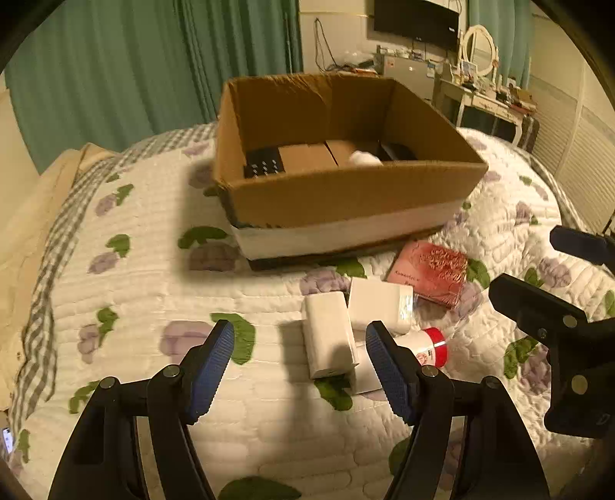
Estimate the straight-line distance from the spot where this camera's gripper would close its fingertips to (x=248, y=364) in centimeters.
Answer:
5.0

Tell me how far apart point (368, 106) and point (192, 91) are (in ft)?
6.403

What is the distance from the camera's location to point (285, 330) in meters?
0.173

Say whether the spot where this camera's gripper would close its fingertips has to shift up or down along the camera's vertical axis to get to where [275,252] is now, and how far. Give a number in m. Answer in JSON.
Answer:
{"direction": "up", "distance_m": 0.043}

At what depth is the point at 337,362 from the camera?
13.0cm

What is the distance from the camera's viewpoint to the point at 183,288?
0.183 metres

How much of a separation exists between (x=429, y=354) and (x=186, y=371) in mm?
154

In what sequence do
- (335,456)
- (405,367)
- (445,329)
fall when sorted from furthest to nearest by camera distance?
(445,329) > (335,456) > (405,367)

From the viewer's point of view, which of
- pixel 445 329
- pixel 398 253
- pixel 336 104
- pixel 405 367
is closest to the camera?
pixel 405 367

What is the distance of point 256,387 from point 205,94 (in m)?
2.189

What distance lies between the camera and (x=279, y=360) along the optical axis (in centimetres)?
15.7

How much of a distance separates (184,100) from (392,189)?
6.434ft

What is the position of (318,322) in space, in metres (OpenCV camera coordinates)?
(0.012, 0.036, 0.144)

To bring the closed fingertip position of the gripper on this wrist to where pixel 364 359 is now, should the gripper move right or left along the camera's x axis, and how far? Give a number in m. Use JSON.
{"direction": "right", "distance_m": 0.044}

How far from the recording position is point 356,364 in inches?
5.18

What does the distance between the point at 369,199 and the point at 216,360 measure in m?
0.131

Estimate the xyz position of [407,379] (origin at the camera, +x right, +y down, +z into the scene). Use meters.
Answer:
(0.037, 0.040, 0.068)

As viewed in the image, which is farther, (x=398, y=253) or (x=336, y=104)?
(x=336, y=104)

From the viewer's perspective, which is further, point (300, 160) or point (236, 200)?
point (300, 160)

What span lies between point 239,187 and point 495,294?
0.457 ft

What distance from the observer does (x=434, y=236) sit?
22.5cm

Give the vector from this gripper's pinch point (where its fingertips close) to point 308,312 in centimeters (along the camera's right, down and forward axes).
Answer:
(0.7, -0.4, 1.8)

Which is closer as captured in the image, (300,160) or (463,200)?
(463,200)

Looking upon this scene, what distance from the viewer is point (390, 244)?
227 millimetres

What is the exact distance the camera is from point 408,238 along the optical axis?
0.735ft

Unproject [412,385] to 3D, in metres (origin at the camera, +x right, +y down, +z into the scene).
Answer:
(0.038, 0.041, 0.065)

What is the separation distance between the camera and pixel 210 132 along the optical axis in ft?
1.119
